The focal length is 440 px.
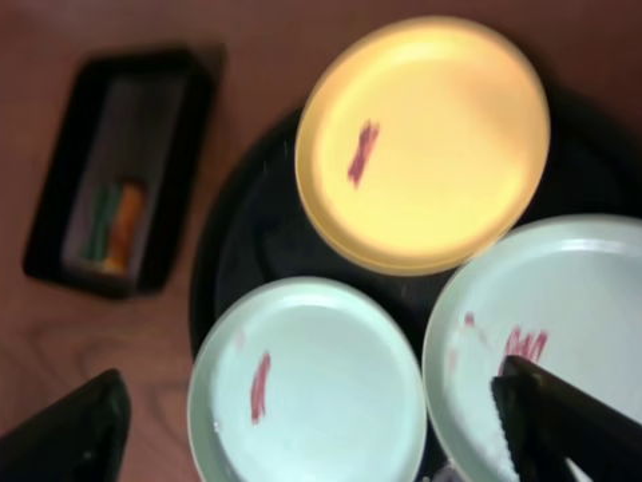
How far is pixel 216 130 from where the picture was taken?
1.460ft

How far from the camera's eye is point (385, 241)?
33.9 cm

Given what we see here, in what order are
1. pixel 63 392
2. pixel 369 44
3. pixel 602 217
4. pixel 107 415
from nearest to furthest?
pixel 107 415
pixel 602 217
pixel 369 44
pixel 63 392

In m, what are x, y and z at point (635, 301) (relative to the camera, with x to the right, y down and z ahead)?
(0.186, 0.036, 0.263)

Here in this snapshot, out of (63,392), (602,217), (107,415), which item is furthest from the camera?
(63,392)

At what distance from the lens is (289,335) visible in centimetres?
35.0

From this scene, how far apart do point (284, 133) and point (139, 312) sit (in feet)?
0.769

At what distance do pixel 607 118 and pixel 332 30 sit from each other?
24.5cm

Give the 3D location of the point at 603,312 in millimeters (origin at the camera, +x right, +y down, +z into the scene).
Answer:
(172, 44, 270)

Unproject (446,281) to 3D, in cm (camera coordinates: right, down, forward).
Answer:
(9.0, 3.0, 32.0)

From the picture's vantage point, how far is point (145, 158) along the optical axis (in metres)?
0.478

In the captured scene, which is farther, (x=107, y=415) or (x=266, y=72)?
(x=266, y=72)

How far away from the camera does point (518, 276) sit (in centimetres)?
29.2

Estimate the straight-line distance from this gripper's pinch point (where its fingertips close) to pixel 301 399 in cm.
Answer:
25.8

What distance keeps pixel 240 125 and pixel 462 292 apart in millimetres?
269

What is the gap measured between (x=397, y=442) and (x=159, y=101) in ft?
1.395

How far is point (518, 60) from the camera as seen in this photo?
0.287 m

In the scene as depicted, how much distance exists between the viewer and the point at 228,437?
34.8cm

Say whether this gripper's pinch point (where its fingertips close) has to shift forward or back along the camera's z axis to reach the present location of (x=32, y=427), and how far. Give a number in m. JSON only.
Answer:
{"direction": "back", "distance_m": 0.029}

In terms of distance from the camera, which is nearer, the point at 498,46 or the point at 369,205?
the point at 498,46

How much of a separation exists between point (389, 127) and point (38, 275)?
1.356 feet

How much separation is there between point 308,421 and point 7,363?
411 millimetres

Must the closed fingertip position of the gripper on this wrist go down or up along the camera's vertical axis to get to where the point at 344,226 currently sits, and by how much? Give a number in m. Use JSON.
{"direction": "up", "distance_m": 0.046}

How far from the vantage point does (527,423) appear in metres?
0.085

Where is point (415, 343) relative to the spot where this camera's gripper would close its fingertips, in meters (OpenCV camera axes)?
(0.073, 0.040, 0.225)

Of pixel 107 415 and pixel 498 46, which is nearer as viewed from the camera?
pixel 107 415

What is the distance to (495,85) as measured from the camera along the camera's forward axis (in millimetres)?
307
